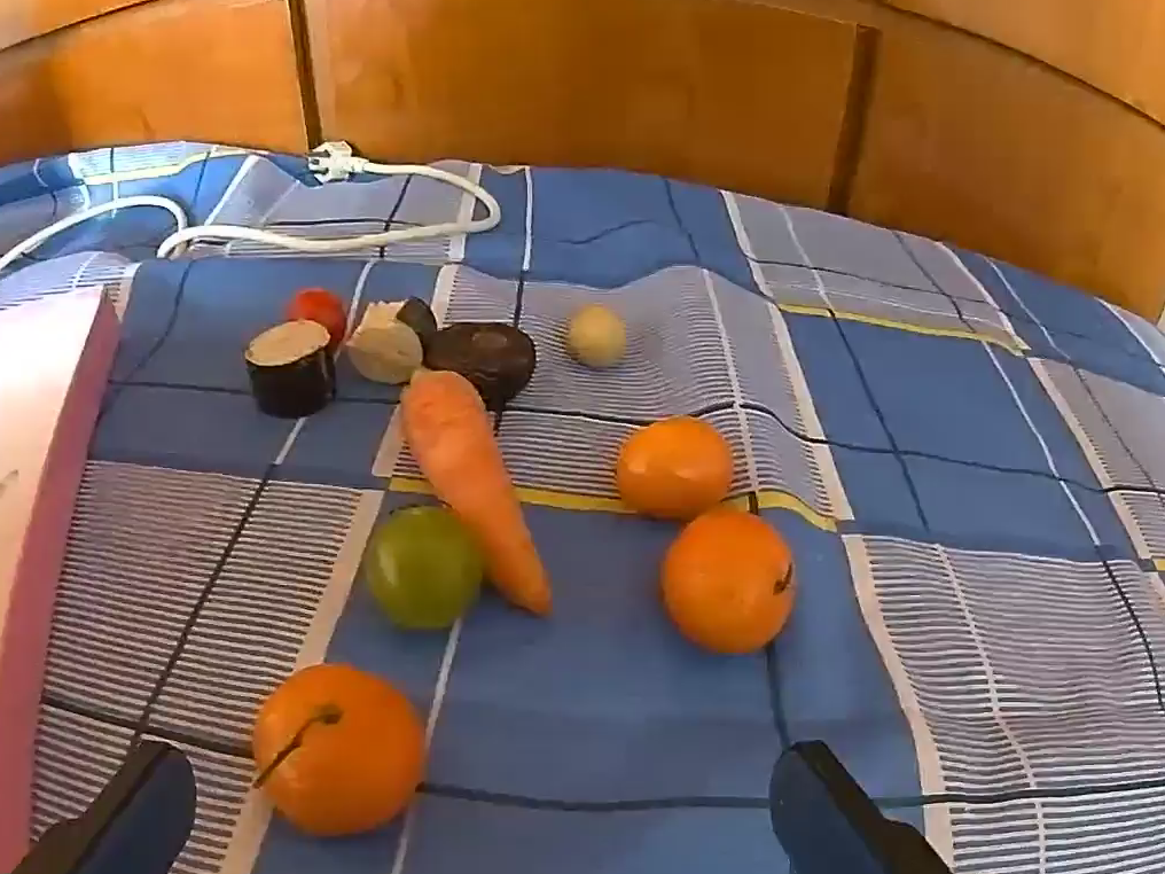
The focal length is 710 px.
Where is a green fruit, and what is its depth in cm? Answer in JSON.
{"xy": [424, 570], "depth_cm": 18.5}
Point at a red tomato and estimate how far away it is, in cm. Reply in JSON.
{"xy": [322, 306], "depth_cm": 29.1}
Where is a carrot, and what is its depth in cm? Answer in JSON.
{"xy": [443, 411], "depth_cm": 23.0}
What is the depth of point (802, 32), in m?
0.344
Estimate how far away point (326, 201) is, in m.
0.398
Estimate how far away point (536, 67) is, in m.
0.395
